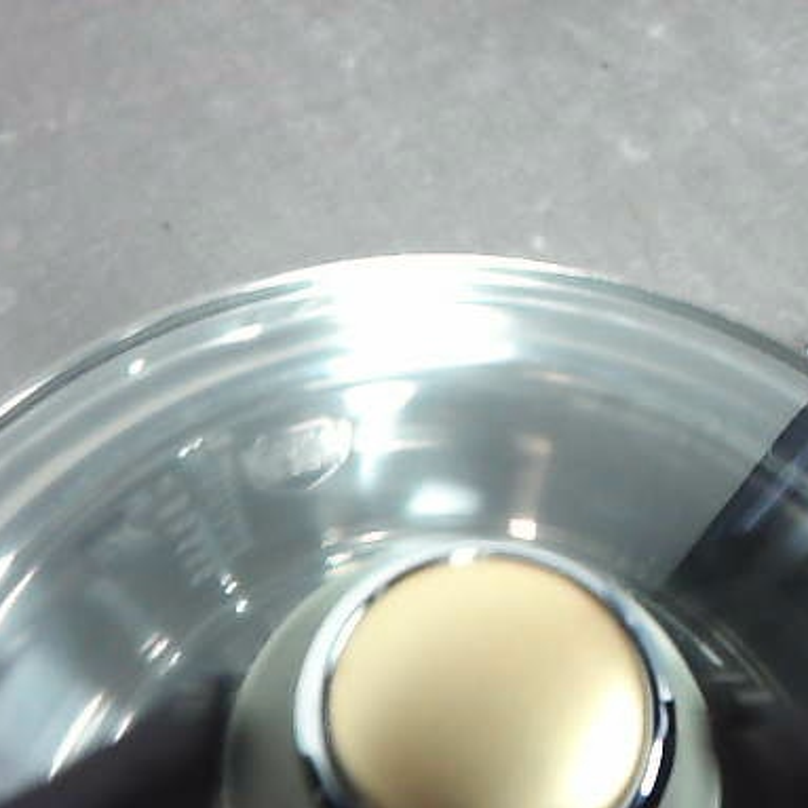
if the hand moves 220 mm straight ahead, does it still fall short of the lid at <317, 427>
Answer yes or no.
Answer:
No
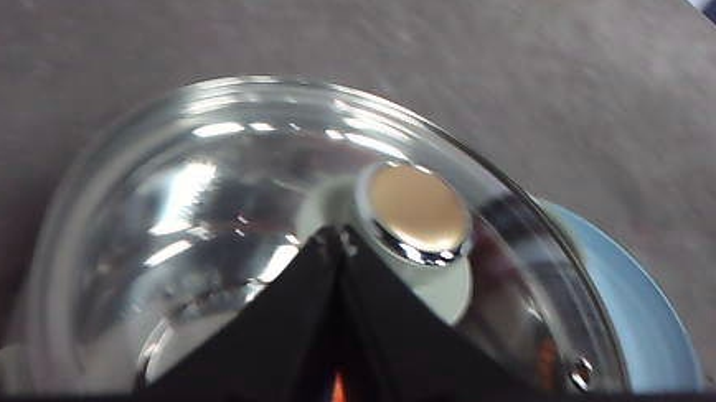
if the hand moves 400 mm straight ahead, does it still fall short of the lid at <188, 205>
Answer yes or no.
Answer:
No
